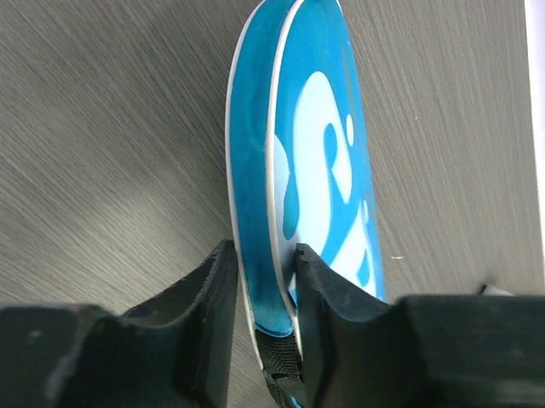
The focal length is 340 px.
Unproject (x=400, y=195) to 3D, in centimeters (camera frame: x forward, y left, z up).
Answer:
(40.1, -15.3, 1.2)

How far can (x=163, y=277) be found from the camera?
27.3 centimetres

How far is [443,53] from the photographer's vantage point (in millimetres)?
371

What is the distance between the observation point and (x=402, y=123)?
14.51 inches

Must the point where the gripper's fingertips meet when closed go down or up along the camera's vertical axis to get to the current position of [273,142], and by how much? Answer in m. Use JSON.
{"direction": "up", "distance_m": 0.046}

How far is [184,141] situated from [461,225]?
433 mm

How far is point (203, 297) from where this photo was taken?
0.083 m

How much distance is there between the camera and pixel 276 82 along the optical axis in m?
0.148

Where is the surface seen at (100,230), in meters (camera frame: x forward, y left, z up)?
(0.238, 0.124, -0.018)

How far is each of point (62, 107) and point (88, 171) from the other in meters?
0.042

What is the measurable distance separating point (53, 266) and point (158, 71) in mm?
153

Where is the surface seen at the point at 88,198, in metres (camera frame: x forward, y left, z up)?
(0.228, 0.127, 0.005)

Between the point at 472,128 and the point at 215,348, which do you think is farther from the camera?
the point at 472,128

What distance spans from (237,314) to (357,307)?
266 millimetres

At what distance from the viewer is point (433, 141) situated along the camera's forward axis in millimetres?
405

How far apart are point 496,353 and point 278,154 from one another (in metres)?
0.125

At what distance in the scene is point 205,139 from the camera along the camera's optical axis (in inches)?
10.20

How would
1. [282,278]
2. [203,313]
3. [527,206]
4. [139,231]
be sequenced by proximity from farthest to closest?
1. [527,206]
2. [139,231]
3. [282,278]
4. [203,313]

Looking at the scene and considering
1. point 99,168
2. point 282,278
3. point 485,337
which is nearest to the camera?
point 485,337

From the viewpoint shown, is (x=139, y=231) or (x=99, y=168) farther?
(x=139, y=231)

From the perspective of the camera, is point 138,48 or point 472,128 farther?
point 472,128

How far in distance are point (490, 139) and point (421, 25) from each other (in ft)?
0.726

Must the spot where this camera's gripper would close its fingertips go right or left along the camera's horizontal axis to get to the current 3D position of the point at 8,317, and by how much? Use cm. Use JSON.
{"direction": "left", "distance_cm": 2.3}

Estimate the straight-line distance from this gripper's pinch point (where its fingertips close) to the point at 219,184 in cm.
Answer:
13.8

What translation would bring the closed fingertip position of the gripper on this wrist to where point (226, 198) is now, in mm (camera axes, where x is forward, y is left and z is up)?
(133, 36, 24)

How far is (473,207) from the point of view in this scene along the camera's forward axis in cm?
49.9

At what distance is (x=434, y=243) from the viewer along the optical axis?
47.0 cm
